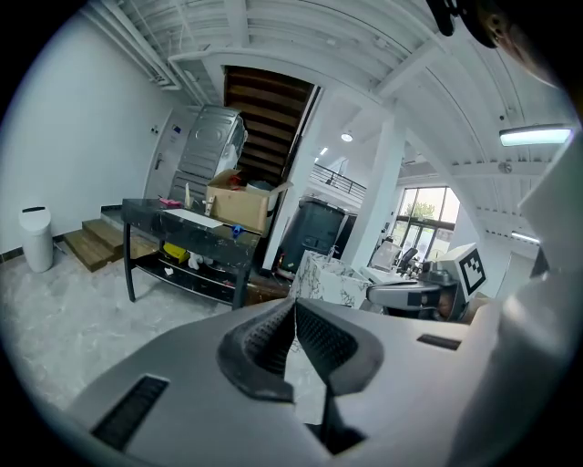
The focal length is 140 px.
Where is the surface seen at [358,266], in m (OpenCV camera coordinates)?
(0.722, 0.383, 1.359)

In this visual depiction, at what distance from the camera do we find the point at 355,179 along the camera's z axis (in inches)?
246.35

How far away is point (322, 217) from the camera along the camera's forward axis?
1.536 metres

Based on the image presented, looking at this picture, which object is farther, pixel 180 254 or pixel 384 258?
pixel 384 258

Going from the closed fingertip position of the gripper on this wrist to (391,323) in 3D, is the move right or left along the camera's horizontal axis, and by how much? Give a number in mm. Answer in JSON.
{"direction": "right", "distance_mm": 44}

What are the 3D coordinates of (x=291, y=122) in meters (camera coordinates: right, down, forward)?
(0.003, -1.684, 1.816)

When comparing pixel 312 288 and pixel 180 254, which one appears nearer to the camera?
pixel 312 288

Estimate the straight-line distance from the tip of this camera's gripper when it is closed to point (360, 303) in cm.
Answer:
106.8

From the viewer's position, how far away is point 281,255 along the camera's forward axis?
161.9 centimetres

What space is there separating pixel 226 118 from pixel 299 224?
1.463 m

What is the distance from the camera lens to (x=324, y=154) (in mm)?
5606

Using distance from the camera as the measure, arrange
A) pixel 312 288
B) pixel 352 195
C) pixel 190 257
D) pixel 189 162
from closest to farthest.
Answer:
pixel 312 288
pixel 190 257
pixel 189 162
pixel 352 195

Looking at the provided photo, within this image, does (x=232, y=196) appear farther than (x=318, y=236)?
No

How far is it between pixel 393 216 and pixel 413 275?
5682 millimetres

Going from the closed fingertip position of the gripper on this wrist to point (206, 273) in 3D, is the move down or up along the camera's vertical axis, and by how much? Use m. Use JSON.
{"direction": "down", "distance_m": 0.313}

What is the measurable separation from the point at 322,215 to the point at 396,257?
6.252 feet

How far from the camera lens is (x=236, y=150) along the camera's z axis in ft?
5.030

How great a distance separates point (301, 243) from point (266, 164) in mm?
2037

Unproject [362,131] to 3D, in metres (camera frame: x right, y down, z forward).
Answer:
(2.986, -4.162, 4.655)

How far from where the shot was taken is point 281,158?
8.326 ft

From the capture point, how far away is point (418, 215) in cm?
528.6

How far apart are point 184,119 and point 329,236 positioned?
153.64 inches

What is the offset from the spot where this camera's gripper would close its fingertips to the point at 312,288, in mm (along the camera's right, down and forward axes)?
(137, 327, 751)

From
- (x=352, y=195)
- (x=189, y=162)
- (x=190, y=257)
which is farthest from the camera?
(x=352, y=195)

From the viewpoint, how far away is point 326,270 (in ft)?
3.952

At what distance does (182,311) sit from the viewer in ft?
3.023

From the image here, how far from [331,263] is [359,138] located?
257.36 inches
